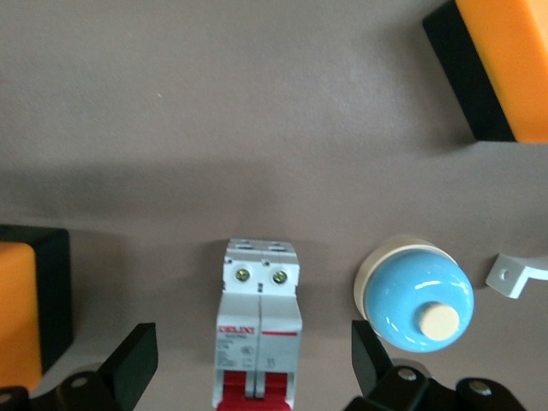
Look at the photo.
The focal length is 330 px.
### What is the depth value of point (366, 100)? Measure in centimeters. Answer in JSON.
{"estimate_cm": 18.2}

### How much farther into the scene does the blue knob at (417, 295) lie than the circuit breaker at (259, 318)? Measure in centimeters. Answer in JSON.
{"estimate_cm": 2.6}

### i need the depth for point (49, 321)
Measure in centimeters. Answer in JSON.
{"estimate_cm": 17.6}

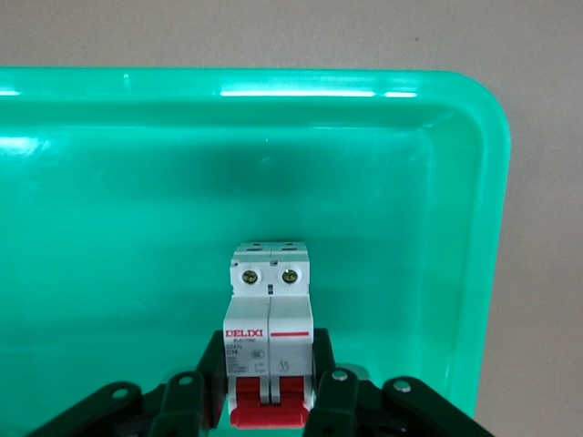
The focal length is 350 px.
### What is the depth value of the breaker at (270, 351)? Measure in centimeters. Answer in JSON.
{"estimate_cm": 14.2}

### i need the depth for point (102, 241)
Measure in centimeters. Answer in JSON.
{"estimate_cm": 20.0}

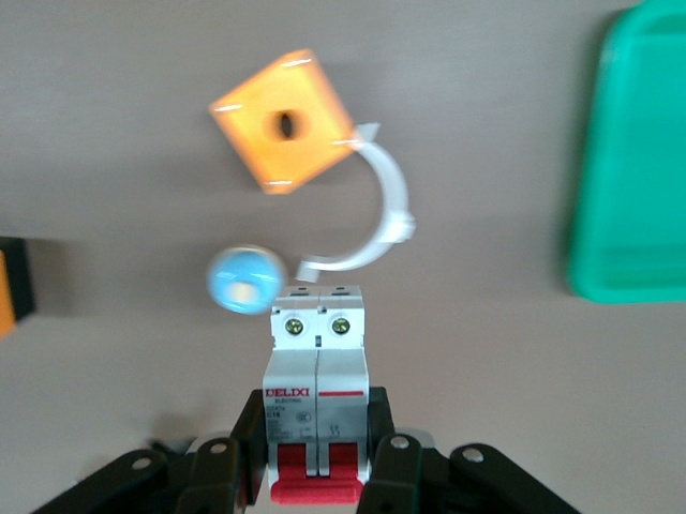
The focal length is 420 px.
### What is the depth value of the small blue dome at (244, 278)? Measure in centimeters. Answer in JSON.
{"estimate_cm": 35.8}

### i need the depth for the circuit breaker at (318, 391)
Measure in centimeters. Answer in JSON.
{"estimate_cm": 14.2}

